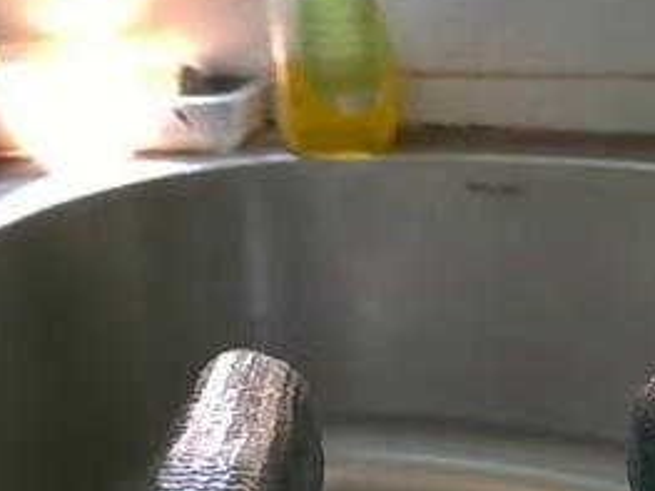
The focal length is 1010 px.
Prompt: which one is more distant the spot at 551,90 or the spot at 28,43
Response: The spot at 28,43 is farther.

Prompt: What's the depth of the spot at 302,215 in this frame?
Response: Its depth is about 582 millimetres.

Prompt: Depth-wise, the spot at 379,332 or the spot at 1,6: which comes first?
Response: The spot at 379,332 is nearer the lens.

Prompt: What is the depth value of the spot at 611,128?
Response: It's about 576 millimetres away.

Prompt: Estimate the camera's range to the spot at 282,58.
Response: I'd say 574 millimetres.

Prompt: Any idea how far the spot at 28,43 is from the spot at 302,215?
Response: My estimate is 263 millimetres.

